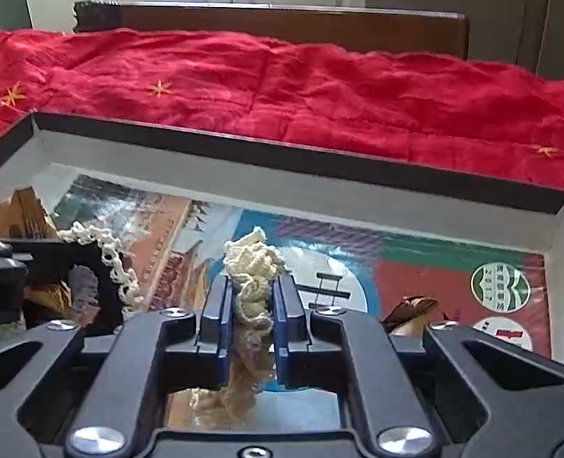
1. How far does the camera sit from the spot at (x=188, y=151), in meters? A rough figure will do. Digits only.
0.28
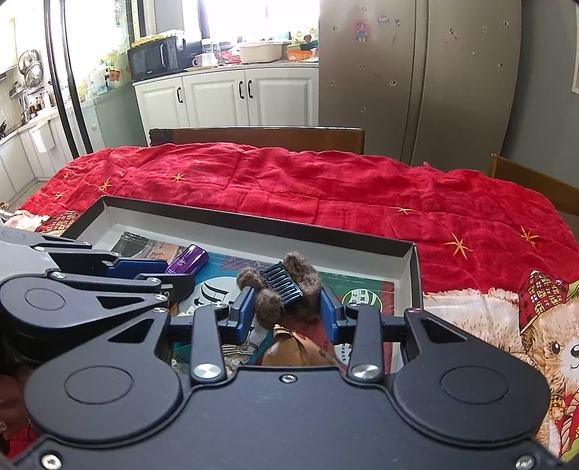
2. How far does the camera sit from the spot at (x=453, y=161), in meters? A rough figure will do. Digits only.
1.04
